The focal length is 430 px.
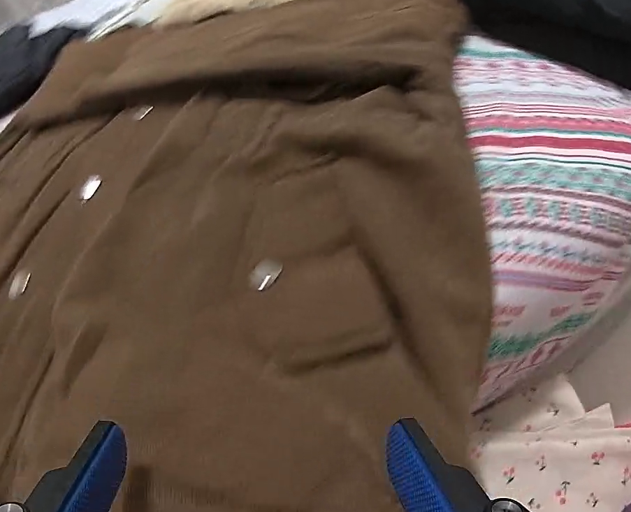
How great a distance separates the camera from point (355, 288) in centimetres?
22.0

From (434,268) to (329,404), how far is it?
89 millimetres

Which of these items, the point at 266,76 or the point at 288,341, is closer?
the point at 288,341

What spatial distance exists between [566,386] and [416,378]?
192 mm

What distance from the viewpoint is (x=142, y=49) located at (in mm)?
485

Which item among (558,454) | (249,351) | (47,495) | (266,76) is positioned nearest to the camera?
(47,495)

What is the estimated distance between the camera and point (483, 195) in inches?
10.02

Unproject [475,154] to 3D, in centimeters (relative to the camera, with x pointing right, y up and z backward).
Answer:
(11.3, 7.3, -28.3)

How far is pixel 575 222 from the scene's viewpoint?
238mm

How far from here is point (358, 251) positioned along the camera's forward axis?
0.772 feet

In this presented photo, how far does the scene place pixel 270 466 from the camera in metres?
0.163

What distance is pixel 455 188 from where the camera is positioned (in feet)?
0.811

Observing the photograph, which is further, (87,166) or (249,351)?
(87,166)

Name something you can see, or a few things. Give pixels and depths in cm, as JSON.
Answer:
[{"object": "coat", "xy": [186, 240], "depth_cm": 26.2}]

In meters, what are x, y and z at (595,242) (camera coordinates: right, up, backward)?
(0.181, 0.014, -0.236)

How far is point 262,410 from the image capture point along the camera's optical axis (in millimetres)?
183

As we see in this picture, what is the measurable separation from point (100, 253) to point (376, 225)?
18.2 centimetres

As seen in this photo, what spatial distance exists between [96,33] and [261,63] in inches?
23.83
